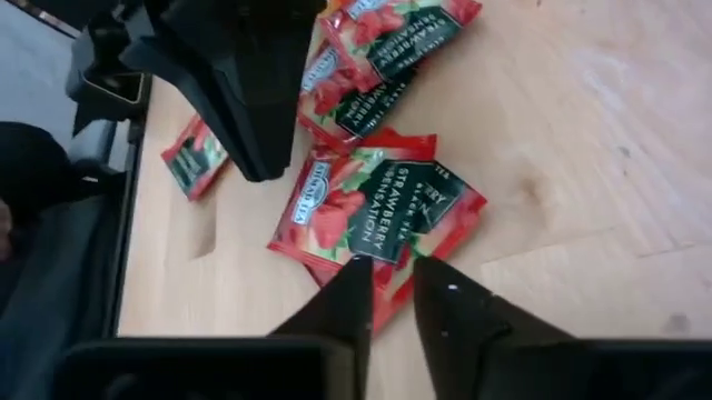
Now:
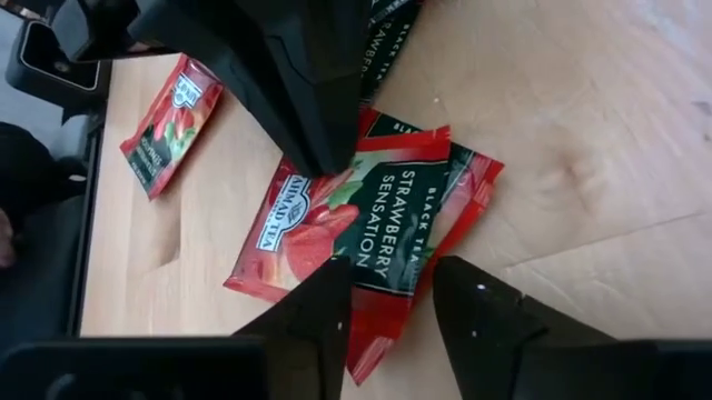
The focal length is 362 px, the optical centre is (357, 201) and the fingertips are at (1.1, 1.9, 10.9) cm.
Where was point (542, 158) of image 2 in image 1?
[511, 182]
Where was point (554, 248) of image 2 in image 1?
[518, 249]
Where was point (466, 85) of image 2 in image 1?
[459, 123]
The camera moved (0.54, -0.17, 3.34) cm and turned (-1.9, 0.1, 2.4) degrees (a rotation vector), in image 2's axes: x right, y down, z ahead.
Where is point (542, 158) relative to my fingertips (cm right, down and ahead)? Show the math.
Match in image 1: (511, 182)
Lens distortion: small
Without the rotation = (511, 182) rotated by (1.9, -0.1, -2.4) degrees = (509, 164)
Parallax in x = 509 - 542 = -33 px
Pixels from centre = 509 - 357 = 152 px
Depth = (focal length · move right - pixels from centre · move ahead) / parallax = (362 · 0.54 - 152 · 3.34) / (-33) = (195.48 - 507.68) / (-33) = -312.2 / (-33) = 9.5 cm
Right of the camera = (x - centre x) · depth / focal length = (542 - 357) · 9.5 / 362 = 4.9 cm
Down from the camera = (y - centre y) · depth / focal length = (158 - 201) · 9.5 / 362 = -1.1 cm
Offset = (right, down, depth) - fingertips = (4.9, -1.1, 9.5) - (1.1, 1.9, 10.9) = (3.8, -3.0, -1.4) cm
Would the fingertips close on that exact spot? no
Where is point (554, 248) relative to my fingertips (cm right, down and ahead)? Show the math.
Match in image 1: (518, 249)
Lens distortion: small
Without the rotation = (518, 249) rotated by (1.9, -0.1, -2.4) degrees = (518, 230)
Parallax in x = 518 - 554 = -36 px
Pixels from centre = 518 - 357 = 161 px
Depth = (focal length · move right - pixels from centre · move ahead) / parallax = (362 · 0.54 - 161 · 3.34) / (-36) = (195.48 - 537.74) / (-36) = -342.26 / (-36) = 9.5 cm
Right of the camera = (x - centre x) · depth / focal length = (554 - 357) · 9.5 / 362 = 5.2 cm
Down from the camera = (y - centre y) · depth / focal length = (248 - 201) · 9.5 / 362 = 1.2 cm
Offset = (right, down, depth) - fingertips = (5.2, 1.2, 9.5) - (1.1, 1.9, 10.9) = (4.1, -0.7, -1.4) cm
Would the fingertips close on that exact spot? maybe
